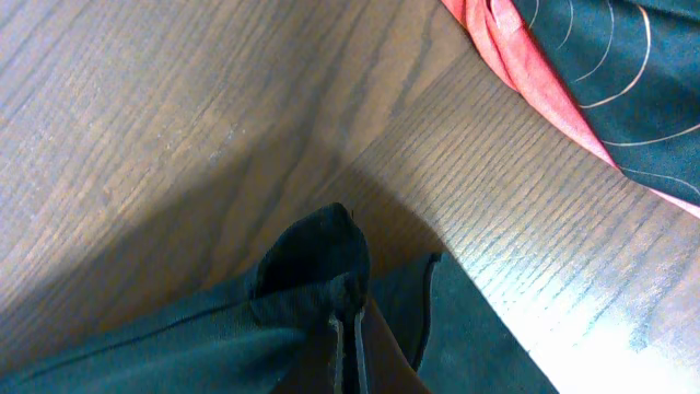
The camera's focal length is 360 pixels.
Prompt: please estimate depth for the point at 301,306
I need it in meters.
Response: 0.199 m

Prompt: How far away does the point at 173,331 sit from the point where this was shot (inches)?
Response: 9.0 in

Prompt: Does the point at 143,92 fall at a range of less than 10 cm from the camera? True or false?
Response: false

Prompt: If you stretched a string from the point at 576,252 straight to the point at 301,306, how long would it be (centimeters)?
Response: 15.2 cm

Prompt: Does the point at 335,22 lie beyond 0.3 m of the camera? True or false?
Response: false

